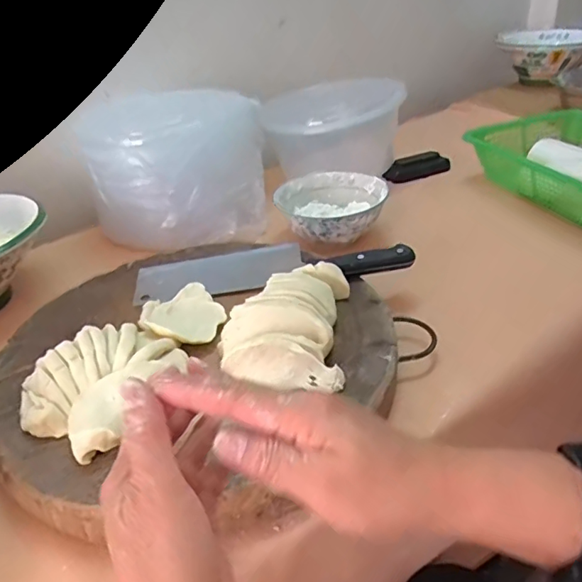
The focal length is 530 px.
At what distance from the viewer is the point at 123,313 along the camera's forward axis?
0.53 meters

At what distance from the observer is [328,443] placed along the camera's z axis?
23.7 cm

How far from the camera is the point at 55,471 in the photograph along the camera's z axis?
14.55 inches

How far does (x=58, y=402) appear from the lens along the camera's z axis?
1.317 feet

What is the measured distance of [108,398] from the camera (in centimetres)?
38.9

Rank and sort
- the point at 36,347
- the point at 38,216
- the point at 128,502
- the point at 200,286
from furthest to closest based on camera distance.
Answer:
the point at 38,216, the point at 200,286, the point at 36,347, the point at 128,502

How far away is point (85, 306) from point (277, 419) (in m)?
0.37

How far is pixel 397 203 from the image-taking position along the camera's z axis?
841mm

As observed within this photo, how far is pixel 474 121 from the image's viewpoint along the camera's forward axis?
110.8 cm

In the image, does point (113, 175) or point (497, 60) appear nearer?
point (113, 175)

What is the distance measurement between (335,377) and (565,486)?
0.628 ft

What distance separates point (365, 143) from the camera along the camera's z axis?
3.036 ft

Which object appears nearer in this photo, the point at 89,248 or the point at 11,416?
the point at 11,416

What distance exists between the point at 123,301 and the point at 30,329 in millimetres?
91

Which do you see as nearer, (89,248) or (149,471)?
(149,471)

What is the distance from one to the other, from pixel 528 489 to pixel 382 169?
755 millimetres

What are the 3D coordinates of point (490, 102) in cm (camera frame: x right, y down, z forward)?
(39.7, -37.5, 105.1)

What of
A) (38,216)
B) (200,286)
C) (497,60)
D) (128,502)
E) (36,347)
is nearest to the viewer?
(128,502)

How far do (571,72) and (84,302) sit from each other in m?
1.21

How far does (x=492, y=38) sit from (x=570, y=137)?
493mm

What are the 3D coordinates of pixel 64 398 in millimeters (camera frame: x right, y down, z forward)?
(-173, 82, 403)

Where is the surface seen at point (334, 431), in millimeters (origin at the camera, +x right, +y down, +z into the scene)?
(20, 63, 238)

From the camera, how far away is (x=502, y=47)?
1.21 m
